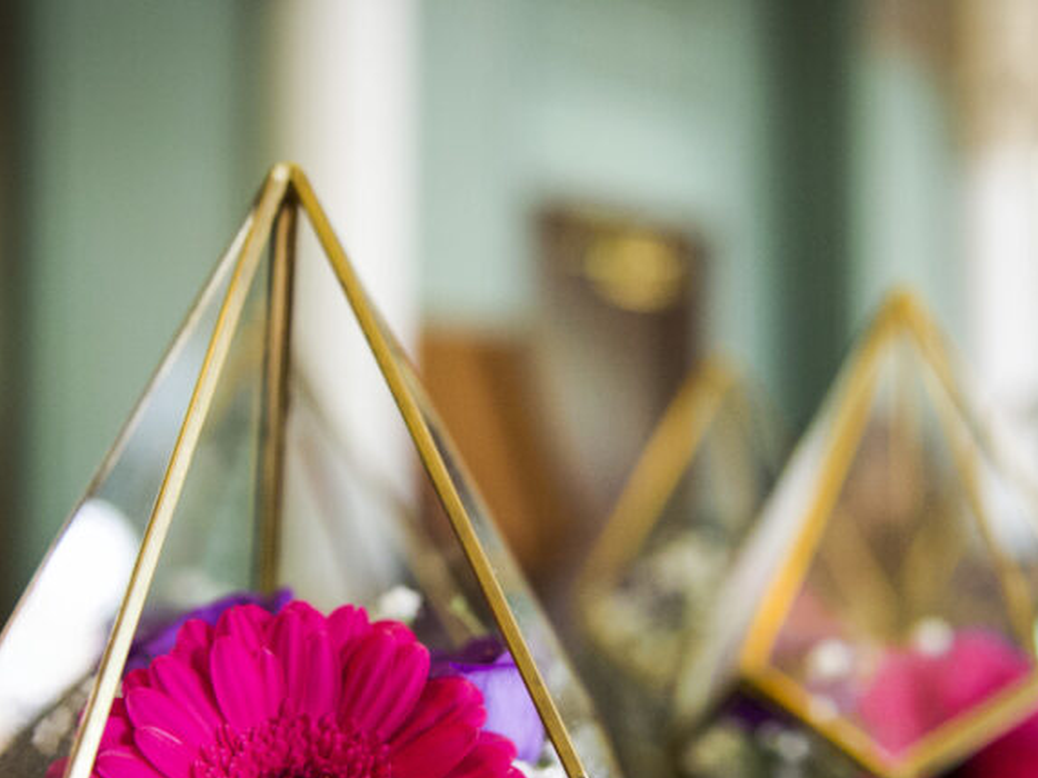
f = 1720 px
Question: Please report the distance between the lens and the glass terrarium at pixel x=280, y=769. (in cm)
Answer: Approximately 33.7 centimeters.

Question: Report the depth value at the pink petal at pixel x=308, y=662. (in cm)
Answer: Approximately 34.3 centimeters.

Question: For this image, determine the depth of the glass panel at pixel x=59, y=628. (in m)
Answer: Approximately 0.350 meters.

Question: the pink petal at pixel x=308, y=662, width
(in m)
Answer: Approximately 0.011 meters.

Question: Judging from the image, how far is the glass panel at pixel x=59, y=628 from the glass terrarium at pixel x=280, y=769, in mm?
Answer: Approximately 57 millimeters.

